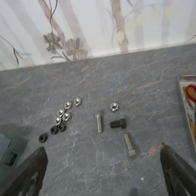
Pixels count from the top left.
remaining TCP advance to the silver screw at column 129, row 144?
around 0.137 m
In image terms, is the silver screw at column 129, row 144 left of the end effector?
no
